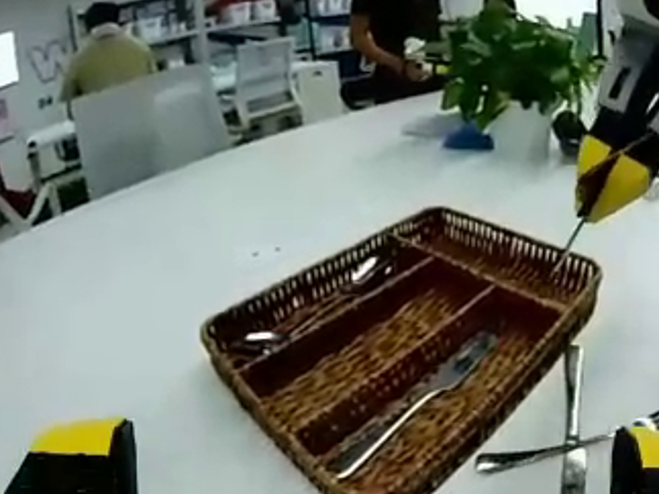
the spot at pixel (251, 162) or the spot at pixel (358, 439) farther away:
spot at pixel (251, 162)
farther object (the spot at pixel (141, 484) | the spot at pixel (507, 60)):
spot at pixel (507, 60)
the spot at pixel (176, 101) observed depth (centimeters):
119
d(the spot at pixel (507, 60), the spot at pixel (251, 162)) (centimeters):
63
the spot at pixel (160, 313) compared to the spot at pixel (176, 111), nearer:
spot at pixel (160, 313)
Distance (the spot at pixel (176, 111), the spot at pixel (141, 484)) (centimeters):
111
